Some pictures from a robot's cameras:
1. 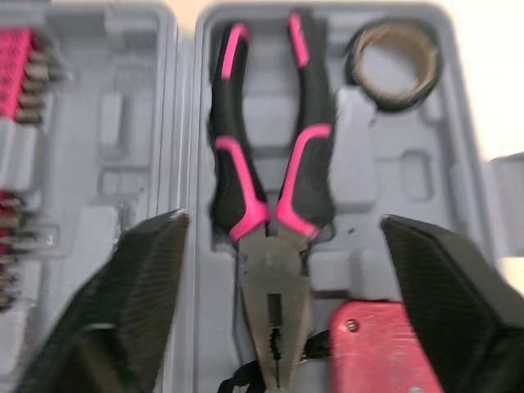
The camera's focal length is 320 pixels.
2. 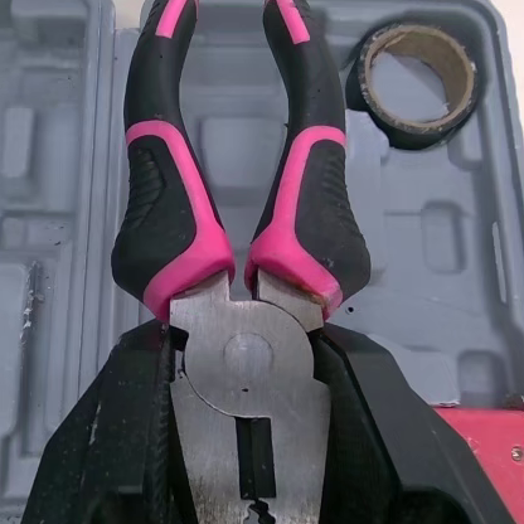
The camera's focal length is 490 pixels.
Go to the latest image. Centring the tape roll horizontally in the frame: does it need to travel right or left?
Left.
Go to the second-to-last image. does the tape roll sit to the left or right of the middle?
Right.
